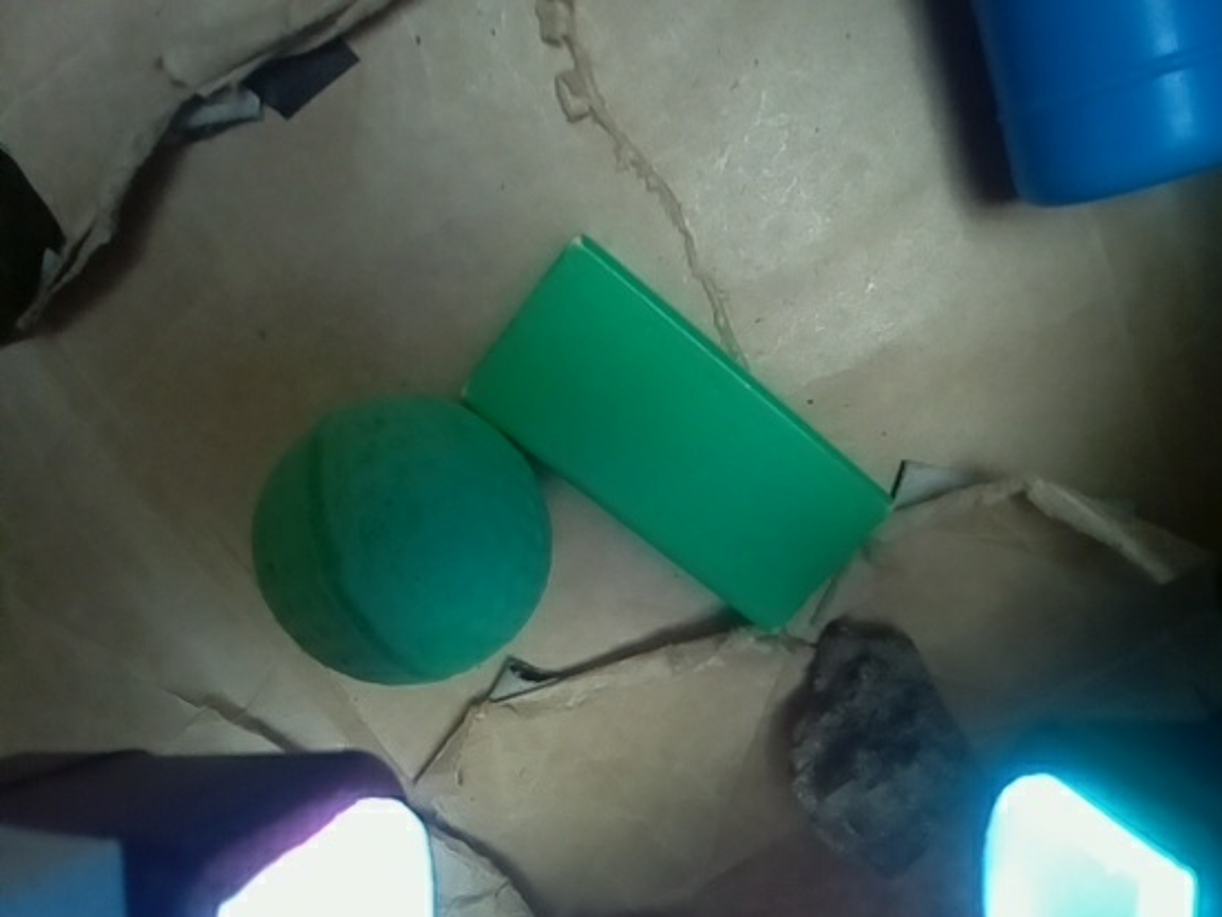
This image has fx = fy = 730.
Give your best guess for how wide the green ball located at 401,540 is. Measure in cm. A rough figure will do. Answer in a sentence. Measured across, the green ball located at 401,540 comes to 4 cm.
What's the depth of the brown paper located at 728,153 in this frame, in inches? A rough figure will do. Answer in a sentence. From where the picture was taken, the brown paper located at 728,153 is about 4 in away.
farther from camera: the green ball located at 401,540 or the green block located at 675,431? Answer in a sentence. Between the green ball located at 401,540 and the green block located at 675,431, the more distant from the lens is the green block.
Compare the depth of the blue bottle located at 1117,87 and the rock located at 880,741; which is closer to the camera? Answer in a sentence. Of the blue bottle located at 1117,87 and the rock located at 880,741, the one in front from the camera's view is the blue bottle.
